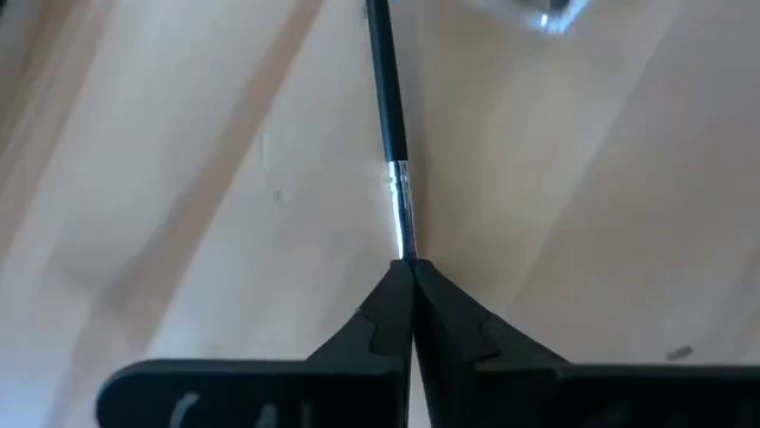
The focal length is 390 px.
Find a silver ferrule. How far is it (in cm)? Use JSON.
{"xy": [397, 167], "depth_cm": 10.5}
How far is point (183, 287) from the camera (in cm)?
11.2
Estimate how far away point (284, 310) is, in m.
0.11
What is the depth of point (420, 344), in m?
0.09
